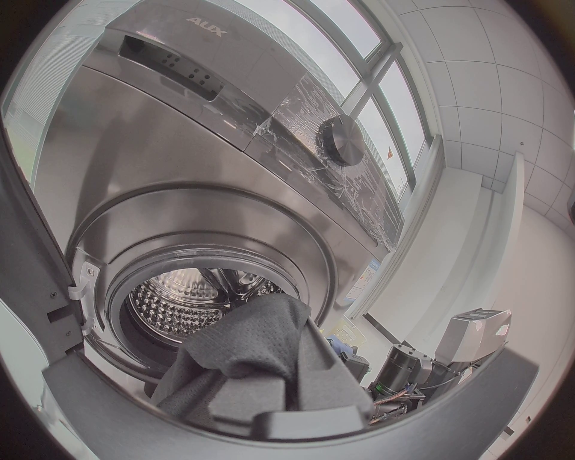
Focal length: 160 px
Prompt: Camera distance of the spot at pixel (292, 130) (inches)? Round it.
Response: 5 inches

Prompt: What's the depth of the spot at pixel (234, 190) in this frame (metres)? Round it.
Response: 0.14 metres

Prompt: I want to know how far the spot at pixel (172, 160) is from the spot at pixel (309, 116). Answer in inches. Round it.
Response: 5 inches

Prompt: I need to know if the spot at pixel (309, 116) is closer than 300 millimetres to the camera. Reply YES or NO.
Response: YES

